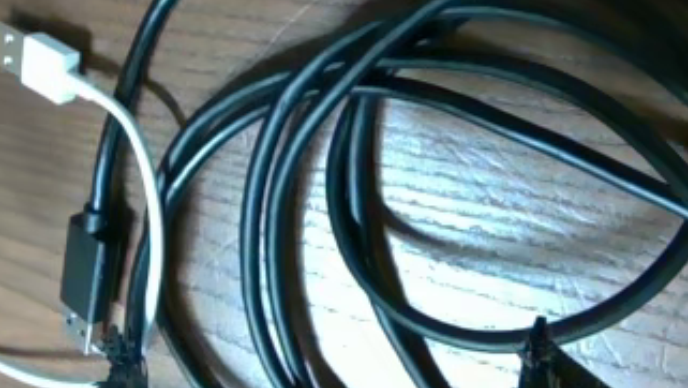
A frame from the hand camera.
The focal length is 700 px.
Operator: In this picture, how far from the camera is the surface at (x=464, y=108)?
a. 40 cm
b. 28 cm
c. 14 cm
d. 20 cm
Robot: c. 14 cm
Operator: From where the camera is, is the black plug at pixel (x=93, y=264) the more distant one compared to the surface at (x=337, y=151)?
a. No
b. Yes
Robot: b. Yes
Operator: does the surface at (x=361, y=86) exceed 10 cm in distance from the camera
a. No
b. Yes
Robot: b. Yes
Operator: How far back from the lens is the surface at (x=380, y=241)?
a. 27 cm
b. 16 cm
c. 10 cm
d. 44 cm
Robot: b. 16 cm
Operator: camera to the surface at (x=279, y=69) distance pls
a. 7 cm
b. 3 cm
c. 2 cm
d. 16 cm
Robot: d. 16 cm
